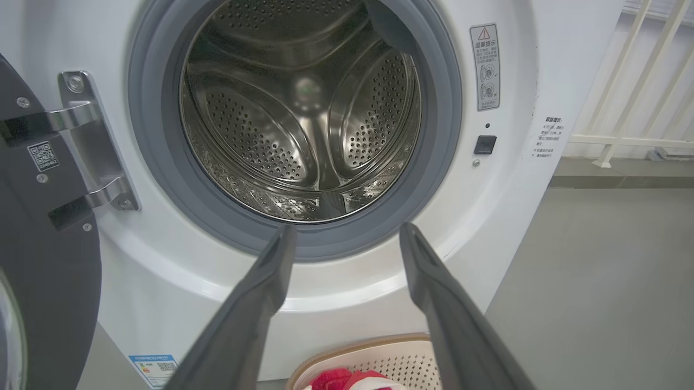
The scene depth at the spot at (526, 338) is 58.2 centimeters.
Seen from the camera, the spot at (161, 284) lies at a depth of 32.4 centimeters.
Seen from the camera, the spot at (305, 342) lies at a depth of 42.6 centimeters.
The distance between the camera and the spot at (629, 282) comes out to 73.0 centimeters.
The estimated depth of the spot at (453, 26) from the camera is 24.3 centimeters.
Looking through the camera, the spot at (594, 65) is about 26.0 centimeters away.
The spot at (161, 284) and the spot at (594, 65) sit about 55.1 centimeters from each other.
